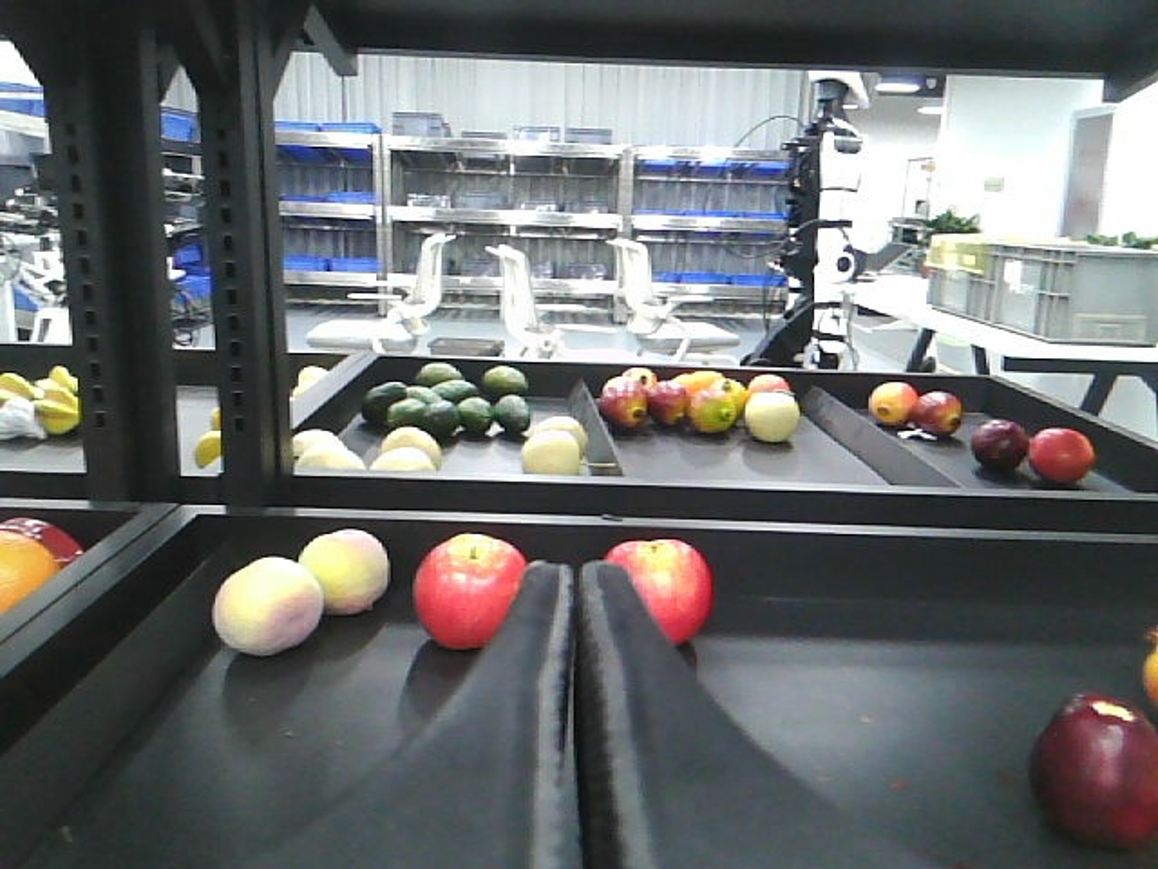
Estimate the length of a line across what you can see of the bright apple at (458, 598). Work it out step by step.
Physical size ≈ 9.2 cm
Edge pixels: (437, 641), (489, 537)
Size in pixels = √((489 - 437)² + (641 - 537)²) = 116 px
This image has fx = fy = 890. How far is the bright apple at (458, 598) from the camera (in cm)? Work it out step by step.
Distance = focal length × physical size / size in pixels = 890 × 9.2 / 116 = 70.6 cm
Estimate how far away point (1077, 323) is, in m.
2.04
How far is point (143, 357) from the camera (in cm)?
87.3
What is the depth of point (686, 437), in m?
1.40
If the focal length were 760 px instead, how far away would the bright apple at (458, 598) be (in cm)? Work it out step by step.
Distance = focal length × physical size / size in pixels = 760 × 9.2 / 116 = 60.3 cm
